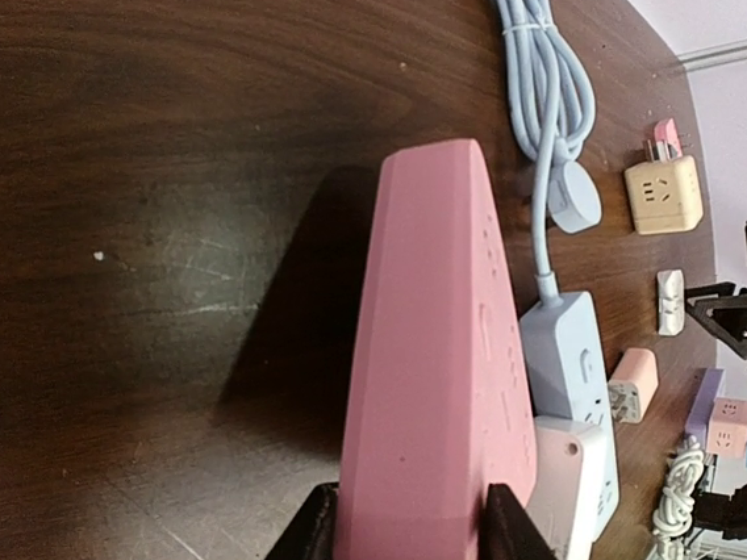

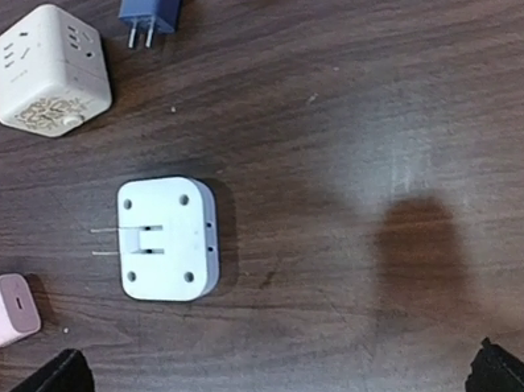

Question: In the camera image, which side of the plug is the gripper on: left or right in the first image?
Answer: Left

